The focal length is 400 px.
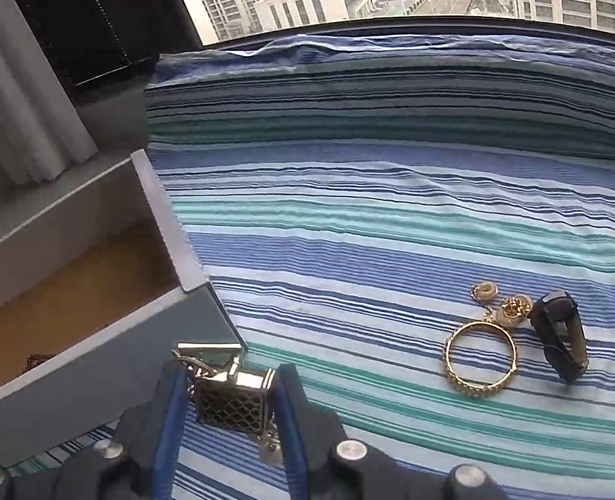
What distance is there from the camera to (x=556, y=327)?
27.0 centimetres

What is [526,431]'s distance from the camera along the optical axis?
0.248m

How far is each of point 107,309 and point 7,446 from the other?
210mm

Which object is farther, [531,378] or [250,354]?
[250,354]

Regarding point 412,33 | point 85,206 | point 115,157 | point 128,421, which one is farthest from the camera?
point 115,157

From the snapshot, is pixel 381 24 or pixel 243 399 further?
pixel 381 24

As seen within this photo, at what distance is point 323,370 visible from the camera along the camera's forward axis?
329 mm

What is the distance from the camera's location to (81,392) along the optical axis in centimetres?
28.5

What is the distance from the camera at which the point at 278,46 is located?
57.5 cm

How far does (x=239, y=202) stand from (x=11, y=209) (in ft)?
2.219

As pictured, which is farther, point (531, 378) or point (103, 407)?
point (103, 407)

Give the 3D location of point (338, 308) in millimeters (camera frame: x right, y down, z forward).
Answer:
(30, 55, 372)

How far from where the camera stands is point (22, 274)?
19.31 inches

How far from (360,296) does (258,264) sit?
0.126 meters

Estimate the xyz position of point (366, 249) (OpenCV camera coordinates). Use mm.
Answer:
(63, -1, 418)

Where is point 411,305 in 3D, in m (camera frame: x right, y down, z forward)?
(0.098, 0.050, 0.356)

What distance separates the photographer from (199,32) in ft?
2.391

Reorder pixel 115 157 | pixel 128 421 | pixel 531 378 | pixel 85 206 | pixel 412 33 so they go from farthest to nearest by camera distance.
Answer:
pixel 115 157, pixel 412 33, pixel 85 206, pixel 531 378, pixel 128 421

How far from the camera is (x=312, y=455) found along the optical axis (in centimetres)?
7.9

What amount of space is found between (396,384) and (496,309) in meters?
0.117

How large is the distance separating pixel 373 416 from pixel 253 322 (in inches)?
5.99

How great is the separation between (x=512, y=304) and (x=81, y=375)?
0.375m

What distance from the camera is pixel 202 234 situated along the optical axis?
50.1cm
